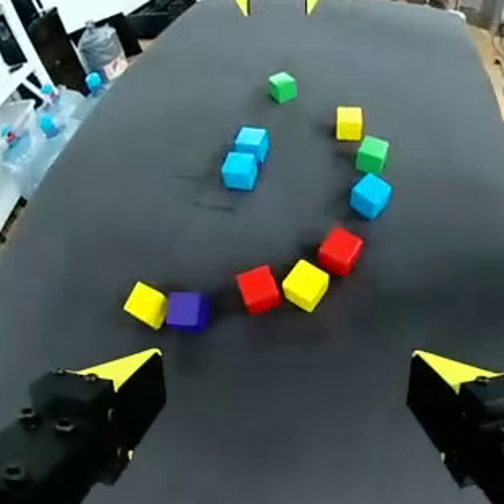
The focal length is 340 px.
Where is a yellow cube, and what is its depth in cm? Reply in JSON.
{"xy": [307, 281], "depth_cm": 29.0}
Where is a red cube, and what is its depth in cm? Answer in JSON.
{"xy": [260, 293], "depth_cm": 28.8}
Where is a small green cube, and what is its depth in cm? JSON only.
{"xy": [372, 152], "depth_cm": 36.2}
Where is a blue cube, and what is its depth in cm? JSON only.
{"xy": [372, 193], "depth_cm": 33.4}
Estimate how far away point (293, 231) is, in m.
0.352
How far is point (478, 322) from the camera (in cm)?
28.5
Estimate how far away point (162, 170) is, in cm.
41.2
